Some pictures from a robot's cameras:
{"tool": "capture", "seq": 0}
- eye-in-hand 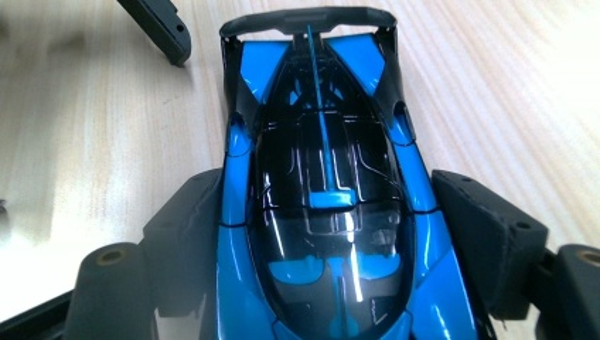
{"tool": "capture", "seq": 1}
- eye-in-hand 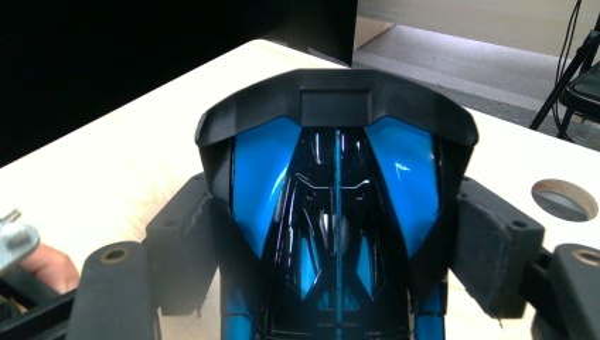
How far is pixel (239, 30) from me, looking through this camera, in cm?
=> Roughly 104 centimetres.
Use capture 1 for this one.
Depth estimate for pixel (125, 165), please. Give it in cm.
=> Roughly 40 centimetres.
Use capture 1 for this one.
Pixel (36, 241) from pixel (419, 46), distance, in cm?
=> Roughly 218 centimetres.
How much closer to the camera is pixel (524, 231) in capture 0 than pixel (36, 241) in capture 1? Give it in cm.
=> 3 centimetres.
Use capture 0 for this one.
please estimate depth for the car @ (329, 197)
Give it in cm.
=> Roughly 8 centimetres.
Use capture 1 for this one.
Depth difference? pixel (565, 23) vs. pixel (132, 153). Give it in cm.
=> Roughly 76 centimetres.
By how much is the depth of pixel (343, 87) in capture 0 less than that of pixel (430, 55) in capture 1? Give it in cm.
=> 175 centimetres.
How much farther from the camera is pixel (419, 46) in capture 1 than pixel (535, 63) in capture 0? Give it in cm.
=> 179 centimetres.
